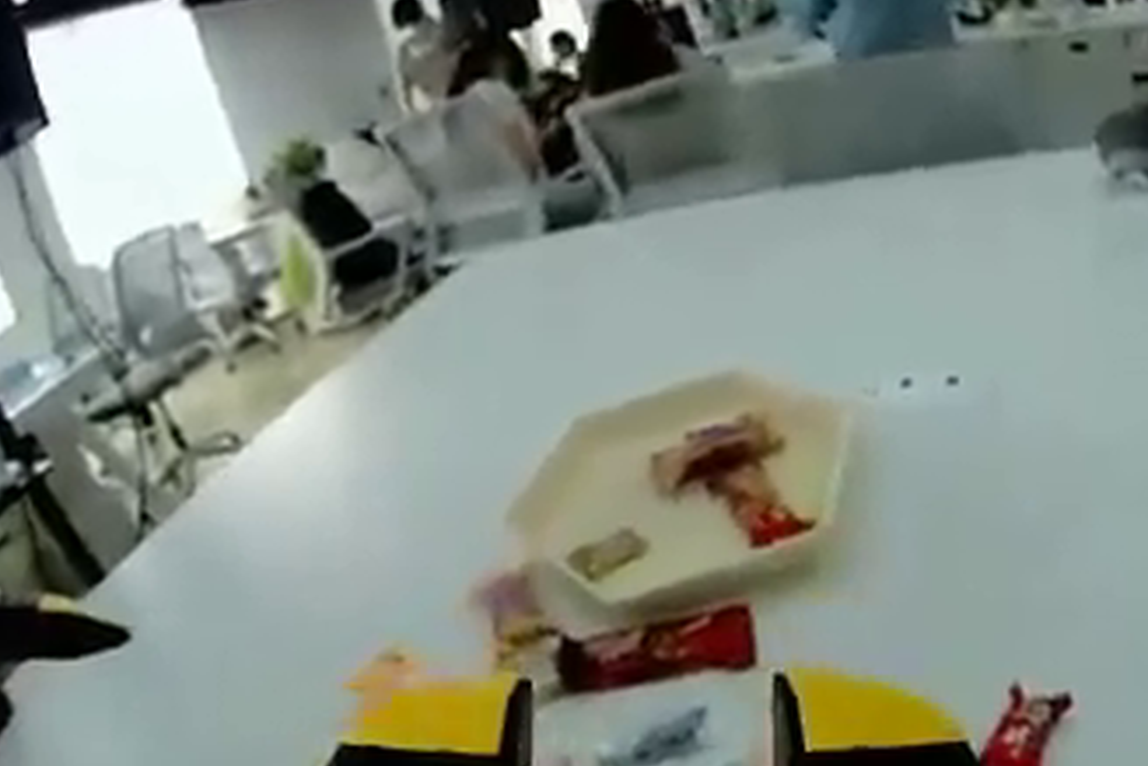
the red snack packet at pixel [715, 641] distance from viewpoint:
33.2 cm.
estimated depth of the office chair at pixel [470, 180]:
221.6 cm.
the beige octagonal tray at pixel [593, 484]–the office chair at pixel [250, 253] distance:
449.2 cm.
